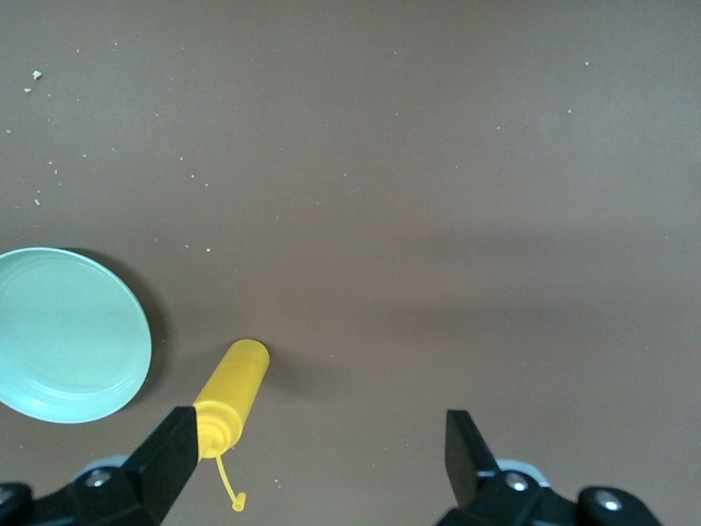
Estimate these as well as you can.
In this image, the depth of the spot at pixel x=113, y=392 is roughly 468 millimetres.
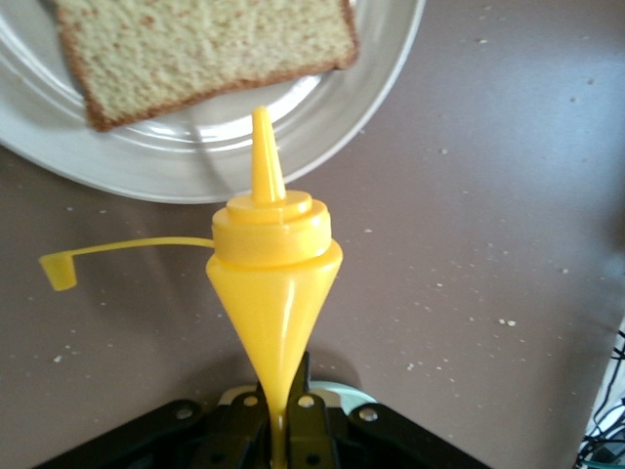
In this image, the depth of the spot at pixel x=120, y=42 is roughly 135 millimetres.
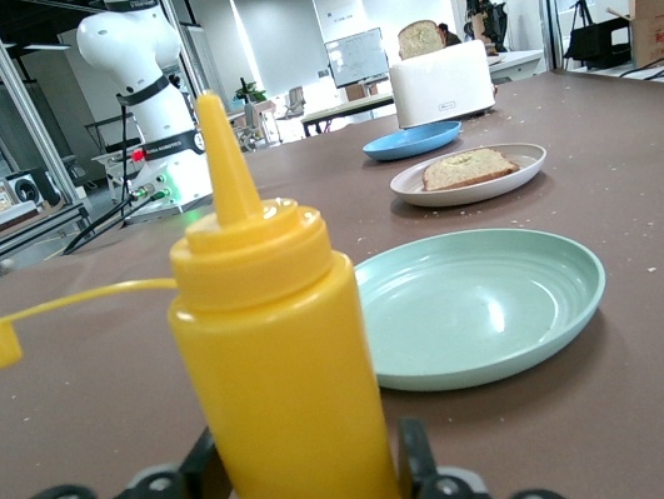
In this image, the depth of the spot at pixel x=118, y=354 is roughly 446 millimetres.
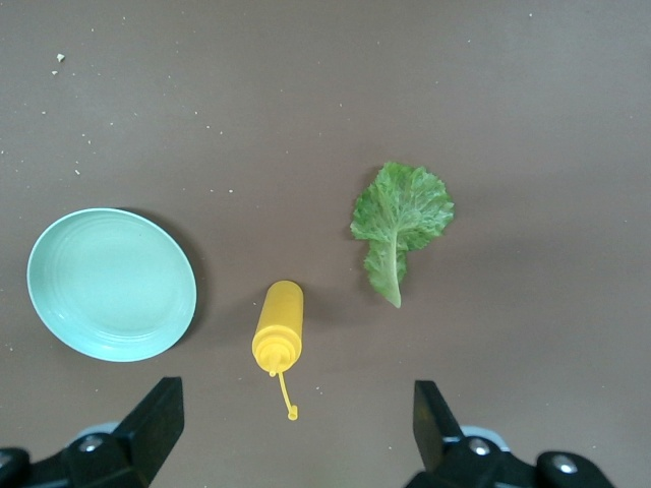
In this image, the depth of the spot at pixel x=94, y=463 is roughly 98 millimetres.
